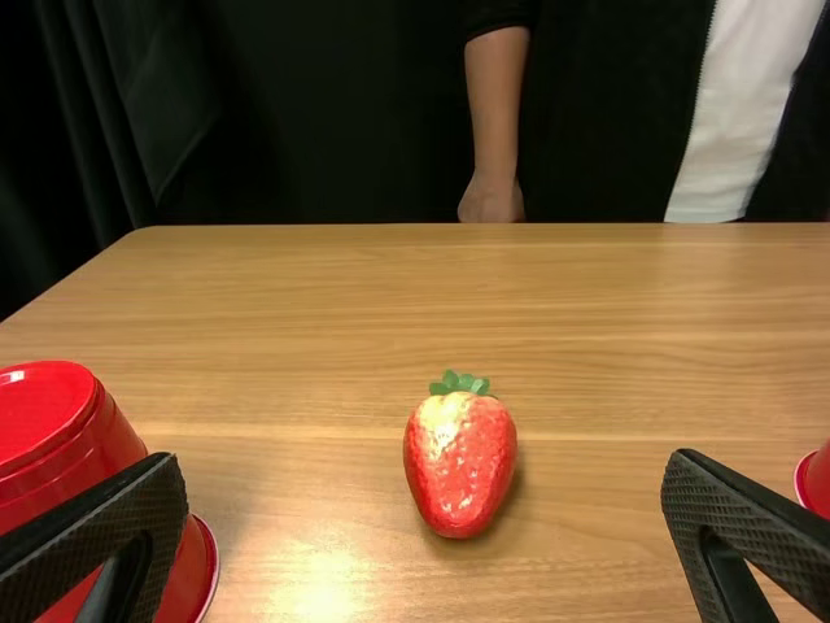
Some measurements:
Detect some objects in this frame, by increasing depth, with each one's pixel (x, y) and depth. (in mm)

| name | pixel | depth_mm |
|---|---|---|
| red plastic cup | [62, 435] | 168 |
| red strawberry | [461, 444] | 253 |

